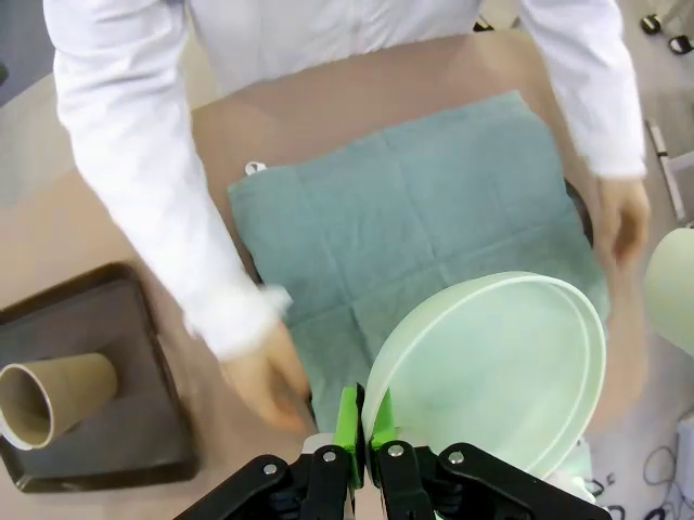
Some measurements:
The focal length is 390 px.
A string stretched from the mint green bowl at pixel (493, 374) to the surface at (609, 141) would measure 0.310 metres.
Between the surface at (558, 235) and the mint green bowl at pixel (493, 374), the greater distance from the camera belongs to the surface at (558, 235).
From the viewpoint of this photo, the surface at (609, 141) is 0.319 metres away.
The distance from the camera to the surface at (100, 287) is 0.411 metres.
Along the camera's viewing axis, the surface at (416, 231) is 0.426 metres out.
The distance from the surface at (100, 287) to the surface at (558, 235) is 0.553 metres.
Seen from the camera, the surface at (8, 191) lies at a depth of 1.134 metres.
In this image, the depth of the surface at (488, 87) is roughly 0.490 metres.
